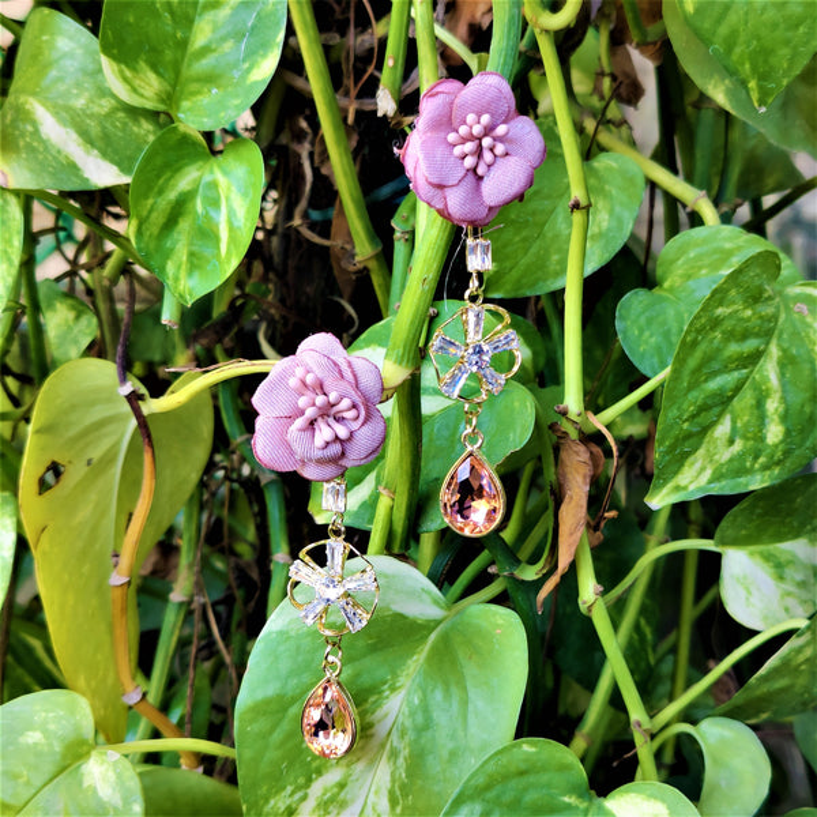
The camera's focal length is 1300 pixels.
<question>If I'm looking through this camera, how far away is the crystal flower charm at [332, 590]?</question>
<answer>0.233 m.</answer>
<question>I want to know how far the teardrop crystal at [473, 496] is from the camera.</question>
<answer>0.244 m.</answer>
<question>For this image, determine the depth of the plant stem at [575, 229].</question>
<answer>0.256 m.</answer>
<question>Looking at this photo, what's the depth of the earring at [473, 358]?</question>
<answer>0.237 m.</answer>
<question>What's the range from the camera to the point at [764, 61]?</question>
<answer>0.236 m.</answer>
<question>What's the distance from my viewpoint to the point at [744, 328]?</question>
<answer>0.246 m.</answer>
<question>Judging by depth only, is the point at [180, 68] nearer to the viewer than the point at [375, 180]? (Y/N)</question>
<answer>Y.</answer>
